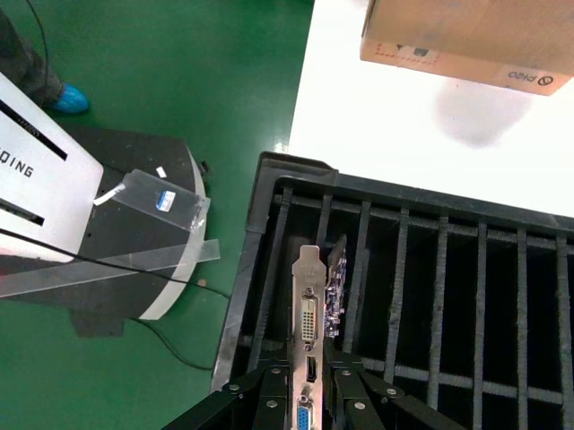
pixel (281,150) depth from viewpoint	129.0 centimeters
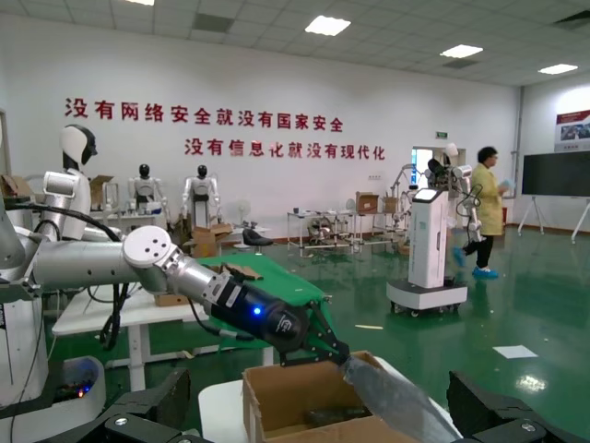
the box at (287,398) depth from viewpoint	80.1 centimeters
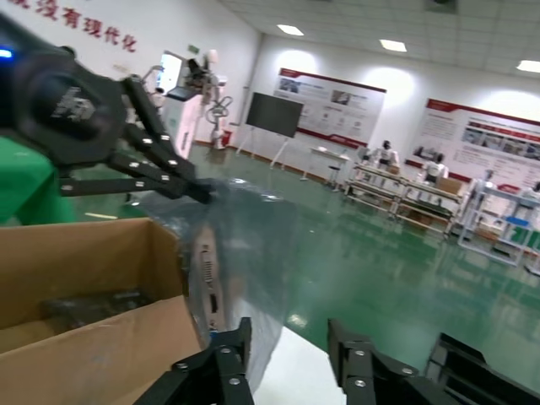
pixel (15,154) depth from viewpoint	120.6 centimeters
